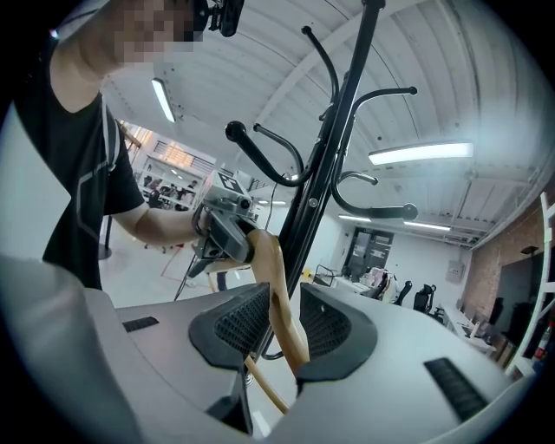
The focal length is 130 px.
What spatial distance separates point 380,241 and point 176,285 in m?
6.302

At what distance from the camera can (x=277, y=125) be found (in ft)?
6.447

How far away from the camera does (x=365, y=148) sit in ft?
5.583

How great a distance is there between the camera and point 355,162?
214.0 cm

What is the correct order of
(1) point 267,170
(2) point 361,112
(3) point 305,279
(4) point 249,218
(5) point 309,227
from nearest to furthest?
(1) point 267,170 → (5) point 309,227 → (4) point 249,218 → (2) point 361,112 → (3) point 305,279

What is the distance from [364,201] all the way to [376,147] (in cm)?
232.3

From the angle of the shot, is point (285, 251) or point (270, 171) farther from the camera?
point (285, 251)

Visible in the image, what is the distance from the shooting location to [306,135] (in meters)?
2.000

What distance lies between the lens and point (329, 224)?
461.6cm

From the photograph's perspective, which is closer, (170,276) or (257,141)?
(170,276)

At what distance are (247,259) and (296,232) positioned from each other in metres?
0.073

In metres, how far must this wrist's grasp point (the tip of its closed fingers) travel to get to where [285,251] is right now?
0.076

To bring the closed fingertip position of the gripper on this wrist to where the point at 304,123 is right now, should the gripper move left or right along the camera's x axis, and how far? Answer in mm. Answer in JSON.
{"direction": "right", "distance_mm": 348}

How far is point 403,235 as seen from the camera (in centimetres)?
387.7

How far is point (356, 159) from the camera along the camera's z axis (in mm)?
2052

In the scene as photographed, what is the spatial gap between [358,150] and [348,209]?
2.315 metres

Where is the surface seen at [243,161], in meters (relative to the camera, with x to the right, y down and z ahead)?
(-1.229, -1.856, 3.762)

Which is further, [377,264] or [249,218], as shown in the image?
[377,264]

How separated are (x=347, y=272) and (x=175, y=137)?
586.1 centimetres

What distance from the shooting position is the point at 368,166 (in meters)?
2.068

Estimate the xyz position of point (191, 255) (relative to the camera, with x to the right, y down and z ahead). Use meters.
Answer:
(-2.145, 0.800, 2.645)

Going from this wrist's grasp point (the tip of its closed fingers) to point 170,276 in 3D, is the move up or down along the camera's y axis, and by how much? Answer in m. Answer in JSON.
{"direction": "down", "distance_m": 0.855}

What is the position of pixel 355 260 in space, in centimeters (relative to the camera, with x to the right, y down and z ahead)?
(161.1, 87.6, 263.3)

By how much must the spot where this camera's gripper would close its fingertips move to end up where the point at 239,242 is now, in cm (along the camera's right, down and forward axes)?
(-4.1, -2.9, 3.4)

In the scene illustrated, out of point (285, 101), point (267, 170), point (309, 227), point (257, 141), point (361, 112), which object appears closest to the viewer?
point (267, 170)

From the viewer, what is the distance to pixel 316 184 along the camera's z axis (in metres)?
0.172

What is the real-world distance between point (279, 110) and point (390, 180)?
2.164 meters
